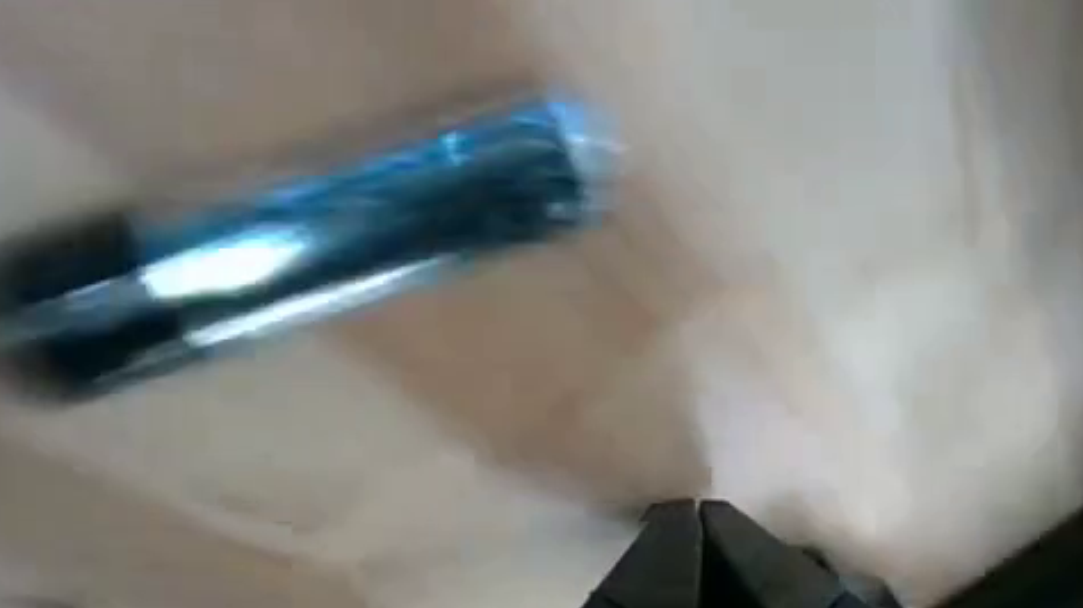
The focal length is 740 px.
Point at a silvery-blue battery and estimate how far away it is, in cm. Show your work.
Pixel: (131, 290)
Edge pixels: (275, 185), (319, 317)
Apparent size = sqrt((319 - 275)^2 + (317 - 185)^2) = 139 px
True size: about 1.1 cm
Depth = focal length * true size / apparent size = 740 * 1.1 / 139 = 5.9 cm
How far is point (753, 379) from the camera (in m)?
0.096
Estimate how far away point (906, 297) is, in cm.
9.6
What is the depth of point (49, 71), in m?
0.055
